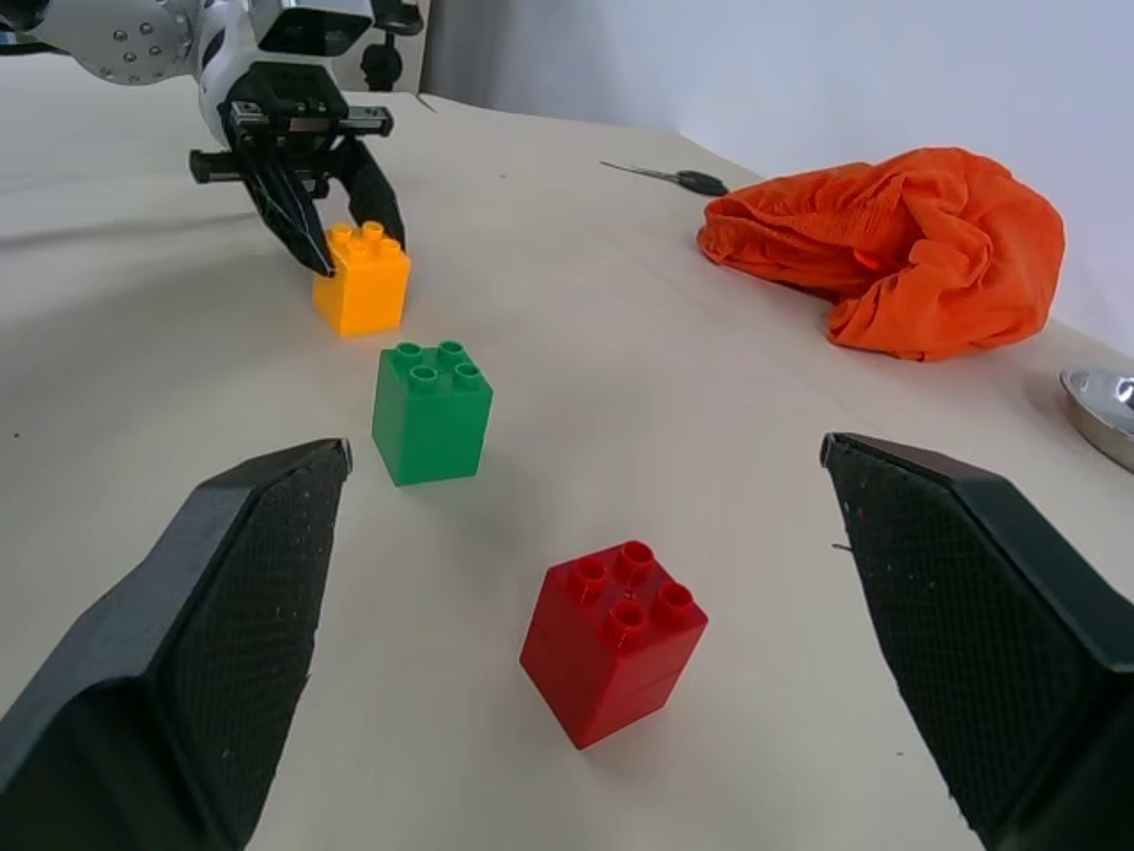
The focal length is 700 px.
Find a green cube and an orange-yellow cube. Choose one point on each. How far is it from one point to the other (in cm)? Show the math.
Green cube: at (434, 398), depth: about 23.5 cm
Orange-yellow cube: at (360, 300), depth: about 31.6 cm
Offset in the image plane: about 6.7 cm
Depth offset = 31.6 - 23.5 = 8.1 cm
Total distance = sqrt(offset in the image plane^2 + depth offset^2) = sqrt(6.7^2 + 8.1^2) = 10.5 cm
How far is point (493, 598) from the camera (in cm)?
21.6
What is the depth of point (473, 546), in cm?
23.2
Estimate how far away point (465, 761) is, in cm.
17.1
